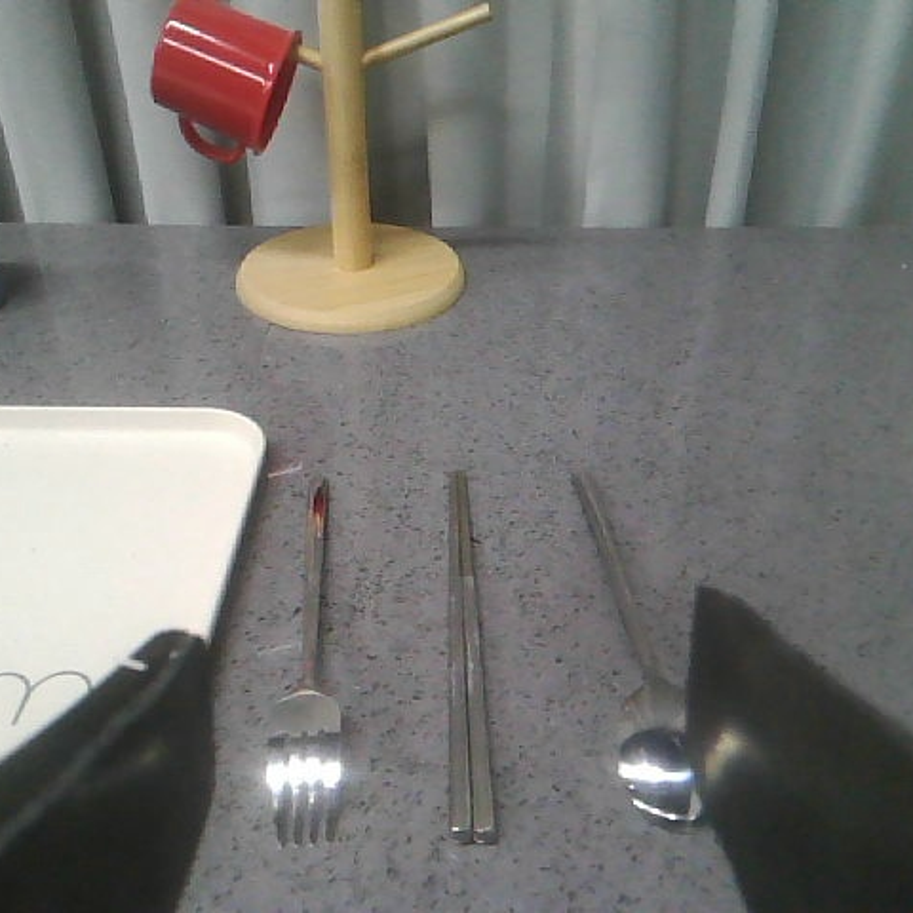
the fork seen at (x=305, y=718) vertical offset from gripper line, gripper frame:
Down: 13.5cm.
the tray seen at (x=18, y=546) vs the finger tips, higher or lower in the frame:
Higher.
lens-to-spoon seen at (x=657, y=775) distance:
30.9cm.
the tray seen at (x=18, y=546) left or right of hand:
Left.
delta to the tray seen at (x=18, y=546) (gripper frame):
Left: 18.3cm, down: 11.4cm and forward: 25.9cm.
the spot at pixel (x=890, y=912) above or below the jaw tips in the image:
Below.
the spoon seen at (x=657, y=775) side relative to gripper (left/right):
Right.
